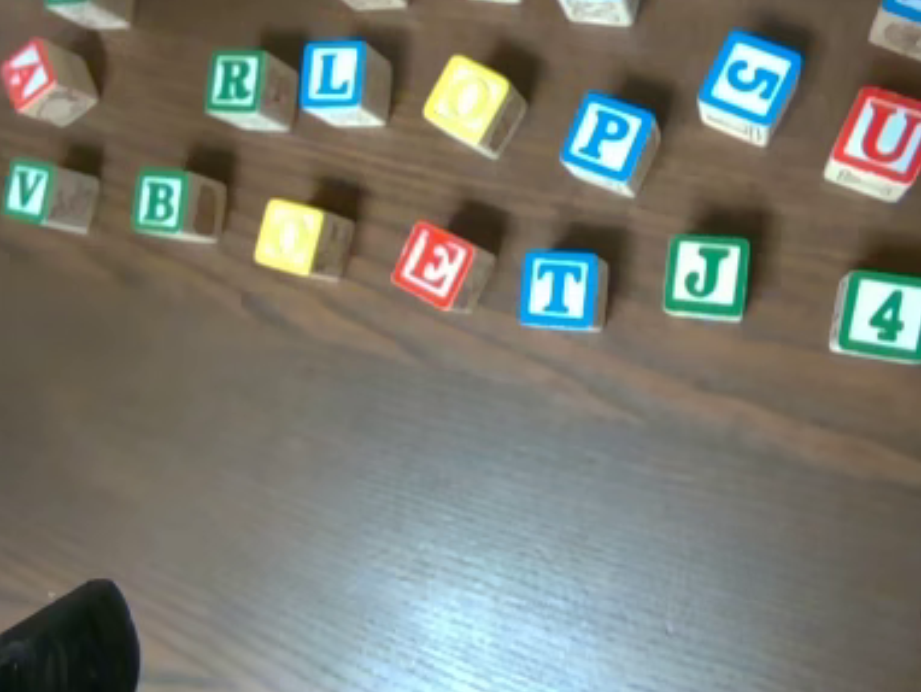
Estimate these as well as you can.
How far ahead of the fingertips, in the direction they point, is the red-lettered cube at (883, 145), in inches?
Looks like 8.4 in.
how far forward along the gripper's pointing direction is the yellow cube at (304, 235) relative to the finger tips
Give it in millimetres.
About 264 mm along the axis.
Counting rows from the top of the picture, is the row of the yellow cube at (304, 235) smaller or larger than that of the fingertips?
The row number is smaller for the yellow cube at (304, 235).
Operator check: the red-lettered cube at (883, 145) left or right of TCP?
It's right for the red-lettered cube at (883, 145).
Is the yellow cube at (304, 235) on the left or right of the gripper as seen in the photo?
Left!
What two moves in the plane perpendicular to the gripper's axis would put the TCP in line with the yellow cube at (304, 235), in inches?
It's 3.6 in left and 1.3 in down in the gripper's frame.
